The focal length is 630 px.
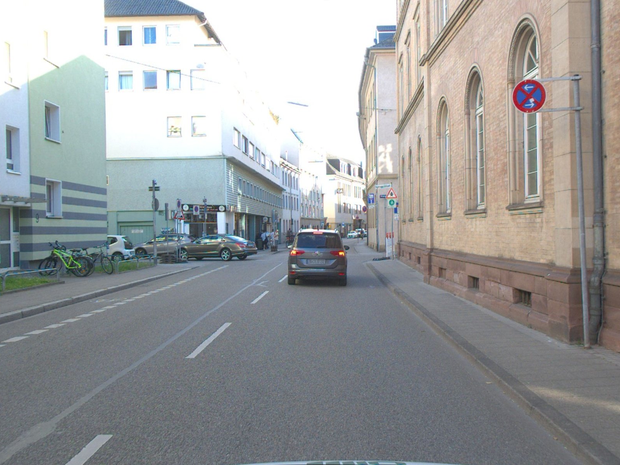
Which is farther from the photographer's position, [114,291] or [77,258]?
[77,258]

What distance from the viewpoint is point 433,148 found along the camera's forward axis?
55.9 ft

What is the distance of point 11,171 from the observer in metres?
20.9

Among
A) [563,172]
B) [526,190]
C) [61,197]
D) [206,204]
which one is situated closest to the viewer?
[563,172]

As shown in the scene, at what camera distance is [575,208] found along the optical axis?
7924 mm

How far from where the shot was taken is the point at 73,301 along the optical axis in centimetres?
1531

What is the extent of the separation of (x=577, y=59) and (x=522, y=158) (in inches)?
106

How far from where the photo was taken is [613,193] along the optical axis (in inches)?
305

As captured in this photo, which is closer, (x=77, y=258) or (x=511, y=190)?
(x=511, y=190)

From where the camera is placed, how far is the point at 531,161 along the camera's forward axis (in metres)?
10.5

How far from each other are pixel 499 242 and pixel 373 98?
36116mm

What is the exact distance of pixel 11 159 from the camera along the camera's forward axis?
21227 millimetres

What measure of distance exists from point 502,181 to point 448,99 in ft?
15.2

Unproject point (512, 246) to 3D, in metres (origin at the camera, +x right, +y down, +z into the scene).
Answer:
(3.47, 0.23, 10.68)

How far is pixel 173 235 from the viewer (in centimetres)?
3924

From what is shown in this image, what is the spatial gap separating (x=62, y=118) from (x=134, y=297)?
11268 millimetres

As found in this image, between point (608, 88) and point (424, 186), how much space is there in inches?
531

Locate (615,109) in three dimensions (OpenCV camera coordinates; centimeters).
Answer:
(378, -145, 767)

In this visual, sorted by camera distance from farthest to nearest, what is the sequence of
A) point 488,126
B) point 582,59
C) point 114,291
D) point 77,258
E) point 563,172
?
point 77,258
point 114,291
point 488,126
point 563,172
point 582,59

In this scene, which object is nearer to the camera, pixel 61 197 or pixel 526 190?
pixel 526 190

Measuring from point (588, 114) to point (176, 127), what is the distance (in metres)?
40.3

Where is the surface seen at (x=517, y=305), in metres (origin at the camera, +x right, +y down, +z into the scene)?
(3.40, 1.14, 10.20)

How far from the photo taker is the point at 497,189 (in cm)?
1147
